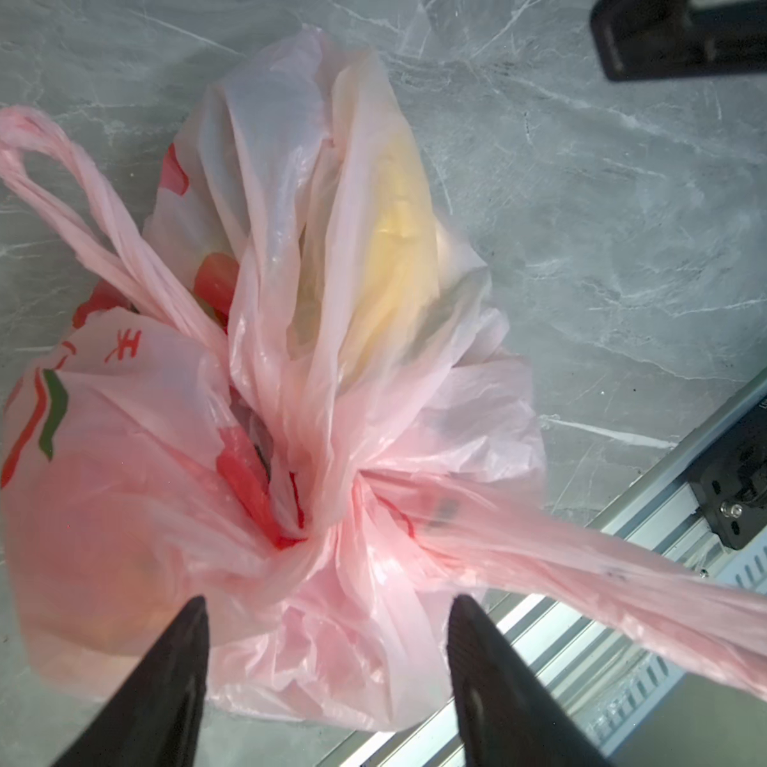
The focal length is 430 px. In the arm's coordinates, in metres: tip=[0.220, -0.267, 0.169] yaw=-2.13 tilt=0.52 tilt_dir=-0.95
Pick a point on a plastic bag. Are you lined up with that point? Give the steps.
Plastic bag: at (277, 443)
Going straight down, the gripper lands at: (306, 567)
Gap right in the picture ~ -0.006 m
Gap up in the picture ~ 0.030 m
Picture right, in the arm's axes = (cos(yaw), sin(yaw)) = (cos(-2.13), sin(-2.13)) = (-0.531, -0.848)
Picture up, in the arm's axes = (-sin(yaw), cos(yaw)) = (0.848, -0.531)
Move = gap right * picture right + gap up * picture up = -0.006 * (-0.531, -0.848) + 0.030 * (0.848, -0.531) = (0.029, -0.011) m
New position = tip + move = (0.220, -0.267) + (0.029, -0.011) = (0.249, -0.278) m
Length of the move = sqrt(0.029**2 + (-0.011)**2) = 0.031 m
Lined up (within 0.02 m)? 0.031 >= 0.02, so no
